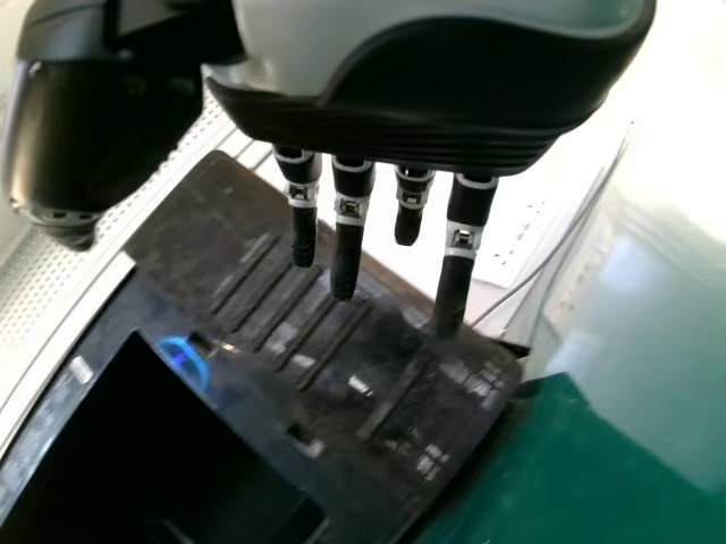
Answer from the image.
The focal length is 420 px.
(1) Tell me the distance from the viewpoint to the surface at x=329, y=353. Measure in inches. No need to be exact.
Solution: I'd say 8 in.
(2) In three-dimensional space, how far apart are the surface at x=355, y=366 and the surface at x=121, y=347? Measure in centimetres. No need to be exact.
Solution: ~18 cm
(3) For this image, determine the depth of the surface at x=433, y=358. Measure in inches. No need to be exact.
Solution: Somewhere near 8 in.
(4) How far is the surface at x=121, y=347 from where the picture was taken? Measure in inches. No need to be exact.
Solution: Looks like 10 in.
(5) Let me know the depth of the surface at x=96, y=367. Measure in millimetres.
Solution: Maybe 251 mm.
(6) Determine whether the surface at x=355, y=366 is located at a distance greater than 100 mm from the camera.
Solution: yes
